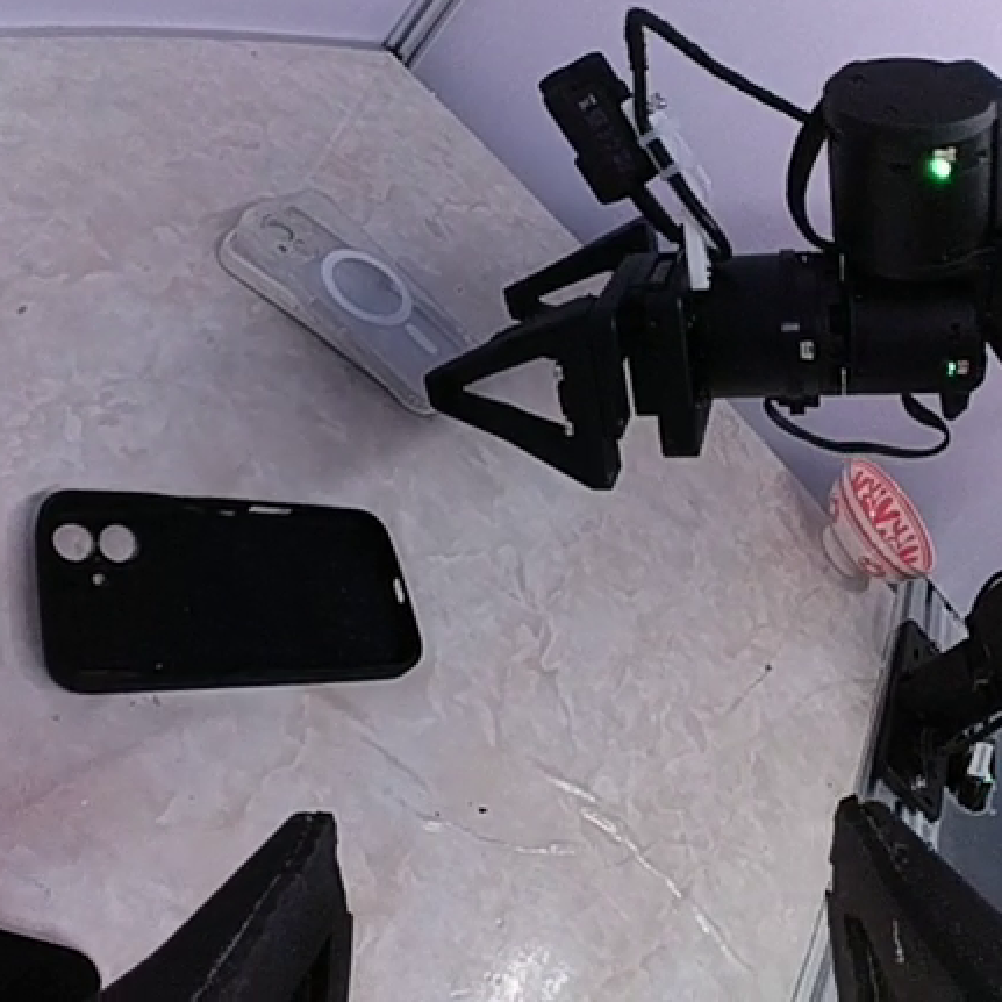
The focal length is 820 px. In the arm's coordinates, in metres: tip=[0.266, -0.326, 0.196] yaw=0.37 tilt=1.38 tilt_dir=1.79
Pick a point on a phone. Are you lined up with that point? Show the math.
Phone: pixel (163, 593)
Spot straight below the gripper: (209, 999)
Offset right in the picture ≈ -0.052 m
Offset up in the picture ≈ 0.133 m
Picture right, in the arm's axes = (cos(yaw), sin(yaw)) = (cos(0.37), sin(0.37)) = (0.932, 0.362)
Picture up, in the arm's axes = (-sin(yaw), cos(yaw)) = (-0.362, 0.932)
Move = offset right * picture right + offset up * picture up = -0.052 * (0.932, 0.362) + 0.133 * (-0.362, 0.932) = (-0.097, 0.105) m
Goal = tip + move = (0.266, -0.326) + (-0.097, 0.105) = (0.169, -0.221) m
Distance to move = sqrt((-0.097)^2 + 0.105^2) = 0.143 m
Lined up (within 0.02 m)? 0.143 >= 0.02, so no
